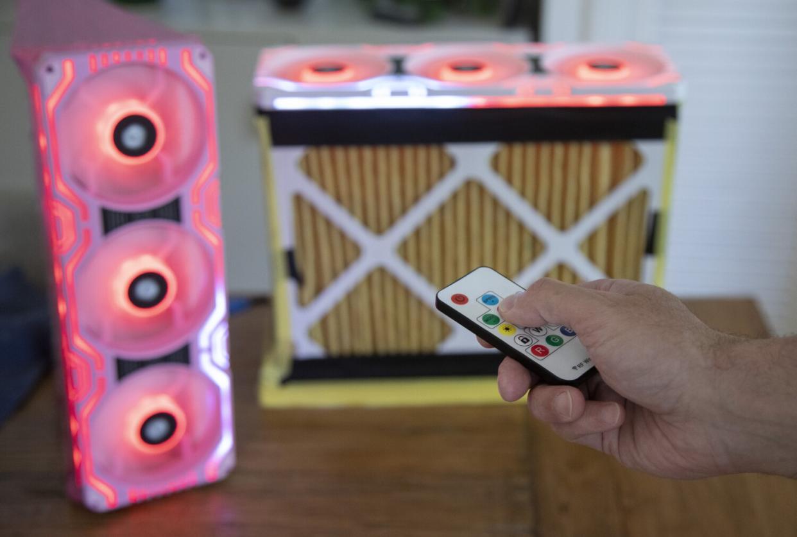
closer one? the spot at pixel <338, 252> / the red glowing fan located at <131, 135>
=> The red glowing fan located at <131, 135>
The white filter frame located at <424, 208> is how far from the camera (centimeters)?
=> Around 131.5 centimeters
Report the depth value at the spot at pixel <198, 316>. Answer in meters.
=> Around 1.209 meters
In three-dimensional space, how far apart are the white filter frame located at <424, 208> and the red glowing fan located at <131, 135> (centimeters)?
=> Around 30.6 centimeters
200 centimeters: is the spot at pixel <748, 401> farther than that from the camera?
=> No
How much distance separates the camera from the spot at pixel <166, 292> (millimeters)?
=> Around 1195 millimeters
